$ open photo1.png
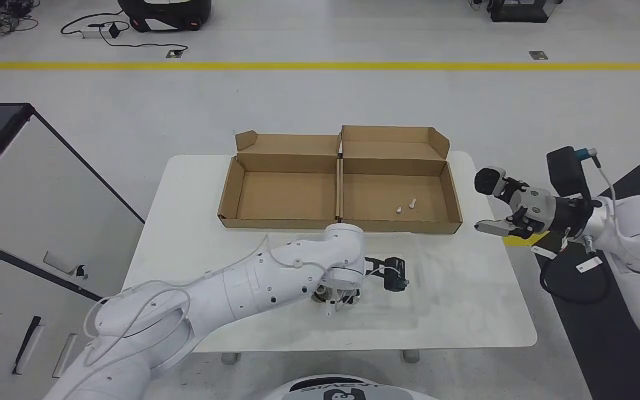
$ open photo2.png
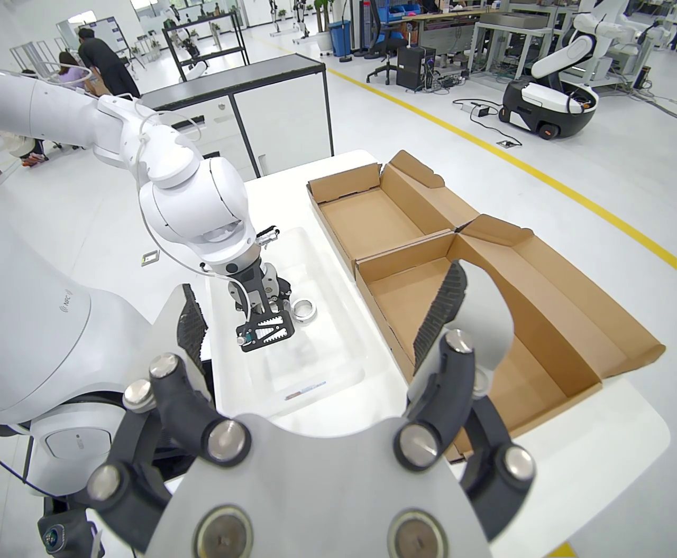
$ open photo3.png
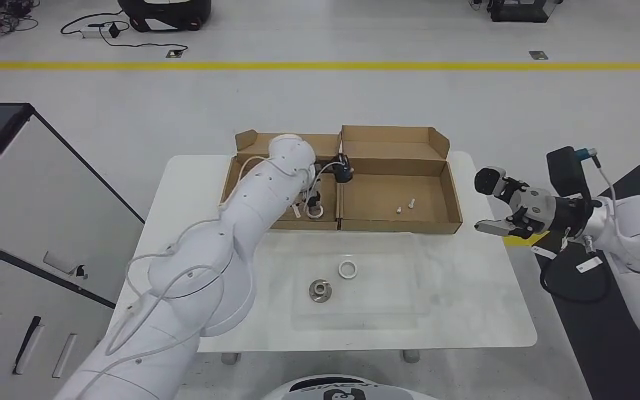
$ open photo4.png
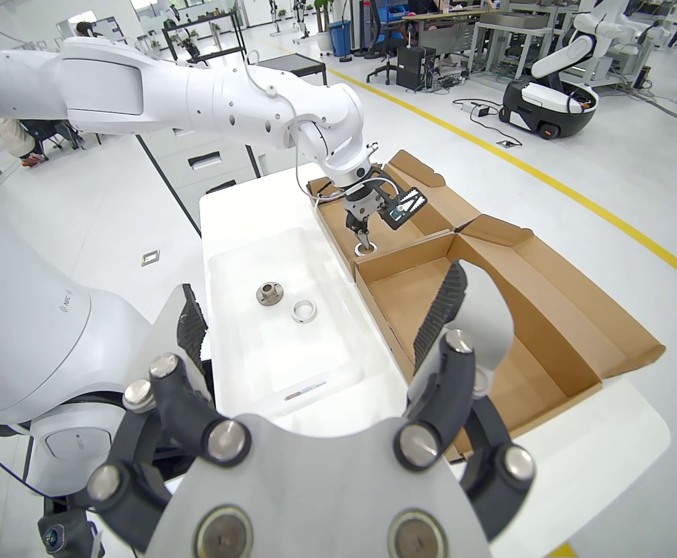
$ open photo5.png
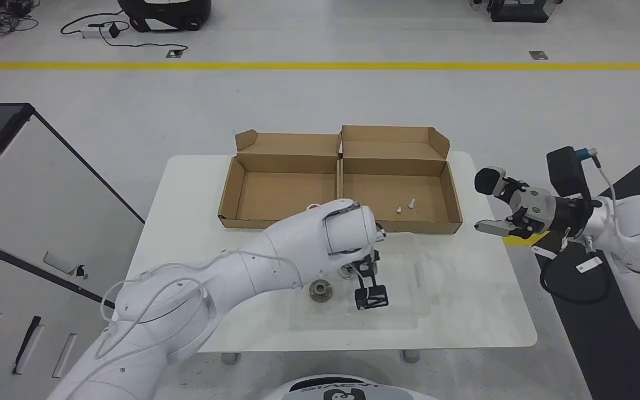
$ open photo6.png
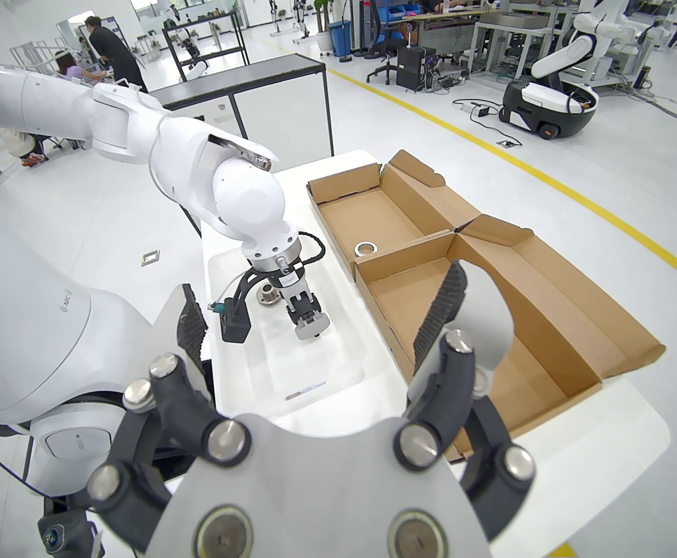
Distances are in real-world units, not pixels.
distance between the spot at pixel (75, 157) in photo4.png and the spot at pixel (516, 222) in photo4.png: 5.12 meters
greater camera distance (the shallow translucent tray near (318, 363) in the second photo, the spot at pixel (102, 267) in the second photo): the spot at pixel (102, 267) in the second photo
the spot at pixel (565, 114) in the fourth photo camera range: 1.90 meters
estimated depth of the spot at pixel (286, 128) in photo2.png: 1.05 meters
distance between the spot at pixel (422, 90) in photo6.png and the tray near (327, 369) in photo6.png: 3.75 meters
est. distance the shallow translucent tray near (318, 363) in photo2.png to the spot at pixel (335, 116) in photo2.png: 3.14 meters
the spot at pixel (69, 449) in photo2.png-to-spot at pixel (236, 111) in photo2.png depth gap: 0.59 meters
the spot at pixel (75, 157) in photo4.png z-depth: 3.34 meters
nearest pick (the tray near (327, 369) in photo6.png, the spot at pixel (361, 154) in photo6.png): the tray near (327, 369) in photo6.png
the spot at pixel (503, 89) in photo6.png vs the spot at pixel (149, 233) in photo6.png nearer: the spot at pixel (149, 233) in photo6.png
